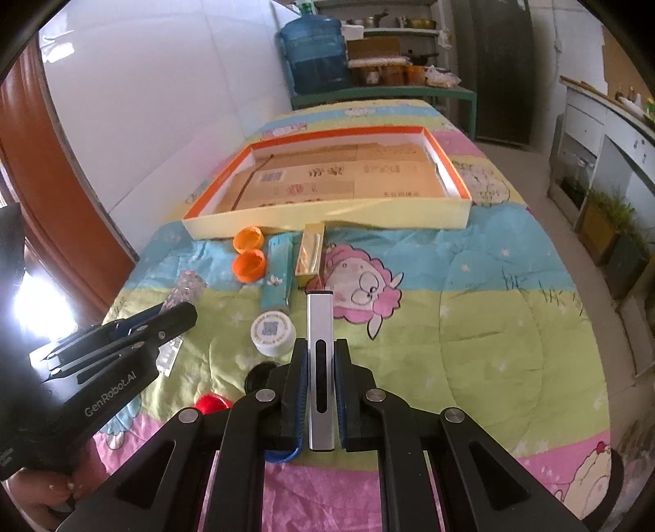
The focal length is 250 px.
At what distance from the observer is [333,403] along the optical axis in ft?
0.31

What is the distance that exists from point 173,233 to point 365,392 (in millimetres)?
327

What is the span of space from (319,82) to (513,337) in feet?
3.74

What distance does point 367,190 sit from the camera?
26.8 centimetres

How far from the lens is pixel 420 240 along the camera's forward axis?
0.21 metres

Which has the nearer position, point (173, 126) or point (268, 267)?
point (268, 267)

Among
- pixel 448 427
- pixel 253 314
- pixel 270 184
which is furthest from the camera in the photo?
pixel 270 184

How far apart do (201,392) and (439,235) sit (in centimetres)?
23.3

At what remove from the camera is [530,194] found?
1.04m

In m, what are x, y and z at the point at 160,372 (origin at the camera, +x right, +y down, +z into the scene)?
(-0.133, 0.076, 0.166)

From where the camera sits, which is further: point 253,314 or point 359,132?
point 359,132

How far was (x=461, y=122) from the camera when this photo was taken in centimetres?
167.7

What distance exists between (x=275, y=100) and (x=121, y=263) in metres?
0.79

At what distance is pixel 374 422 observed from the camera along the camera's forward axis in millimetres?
67

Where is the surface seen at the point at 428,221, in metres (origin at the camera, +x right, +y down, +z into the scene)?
(0.095, -0.053, 0.209)

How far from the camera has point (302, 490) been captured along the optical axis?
0.10 metres

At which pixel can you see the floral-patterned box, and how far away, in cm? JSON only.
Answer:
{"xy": [186, 288], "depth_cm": 16.9}

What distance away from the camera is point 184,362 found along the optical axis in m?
0.17
